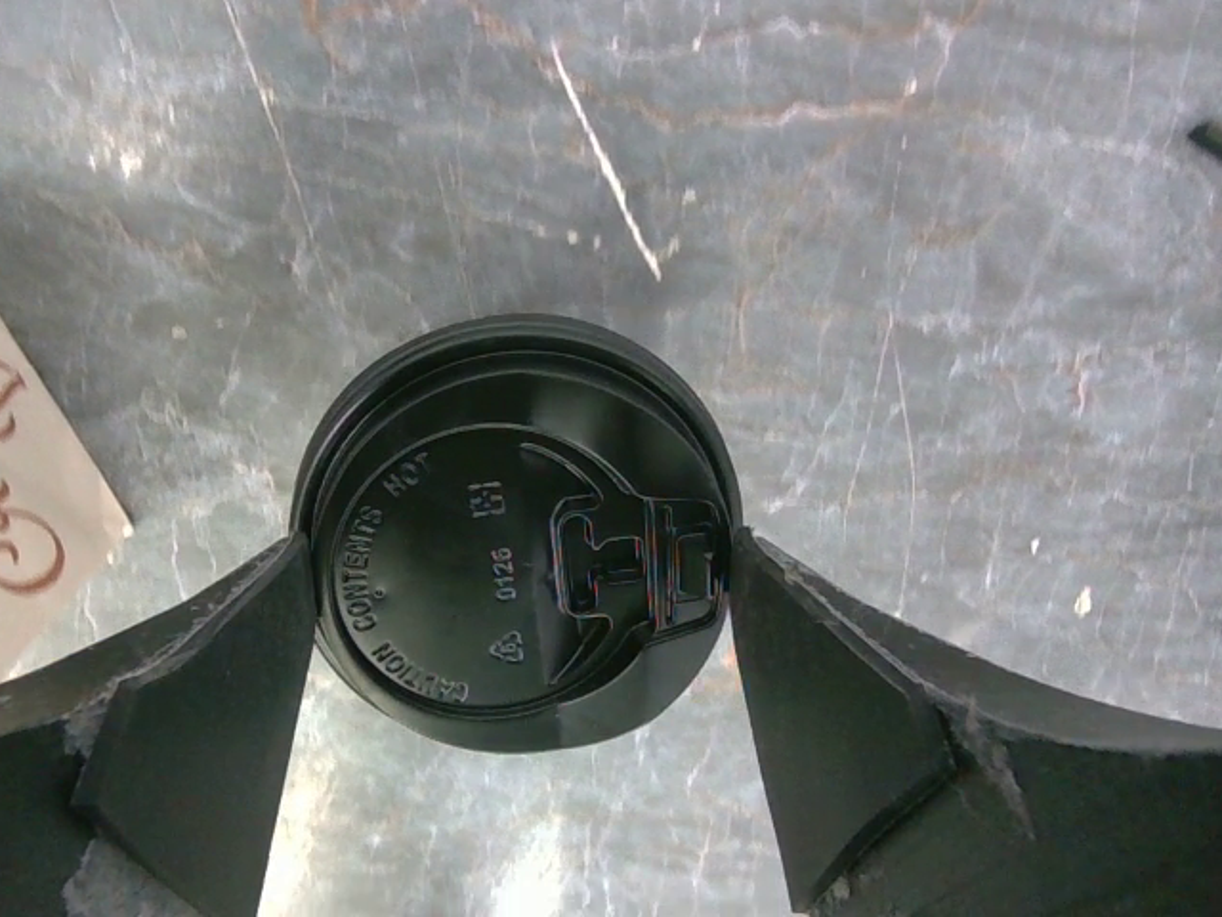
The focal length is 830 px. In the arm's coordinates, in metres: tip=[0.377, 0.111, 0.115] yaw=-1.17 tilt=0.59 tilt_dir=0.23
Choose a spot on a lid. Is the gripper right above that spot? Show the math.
Lid: pixel (516, 491)
Spot straight below the gripper: (522, 550)
Error right in the picture ≈ -0.002 m
Error up in the picture ≈ 0.012 m
Picture right, in the arm's axes = (cos(yaw), sin(yaw)) = (cos(-1.17), sin(-1.17)) = (0.390, -0.921)
Picture up, in the arm's axes = (-sin(yaw), cos(yaw)) = (0.921, 0.390)
Move = error right × picture right + error up × picture up = -0.002 × (0.390, -0.921) + 0.012 × (0.921, 0.390) = (0.010, 0.007) m
New position = tip + move = (0.377, 0.111) + (0.010, 0.007) = (0.387, 0.118) m
Distance to move = √(0.010² + 0.007²) = 0.012 m
Lined up (within 0.02 m)? 0.012 < 0.02, so yes
